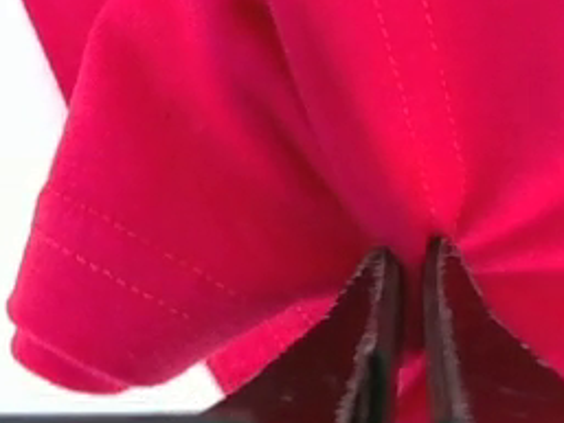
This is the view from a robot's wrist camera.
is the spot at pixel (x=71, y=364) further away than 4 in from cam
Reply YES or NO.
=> YES
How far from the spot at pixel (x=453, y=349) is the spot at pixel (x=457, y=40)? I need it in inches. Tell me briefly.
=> ~2.2 in
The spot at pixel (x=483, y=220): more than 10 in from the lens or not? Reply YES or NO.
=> NO
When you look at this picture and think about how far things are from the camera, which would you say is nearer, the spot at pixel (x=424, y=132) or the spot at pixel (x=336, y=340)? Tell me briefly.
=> the spot at pixel (x=336, y=340)
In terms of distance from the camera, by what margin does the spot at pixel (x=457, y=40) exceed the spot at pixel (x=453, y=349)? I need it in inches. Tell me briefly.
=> Something like 1.4 in.
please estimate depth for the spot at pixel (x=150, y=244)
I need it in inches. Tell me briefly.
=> 5.6 in from the camera.
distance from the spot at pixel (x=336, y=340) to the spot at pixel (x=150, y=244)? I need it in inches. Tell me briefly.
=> It comes to 2.0 in.
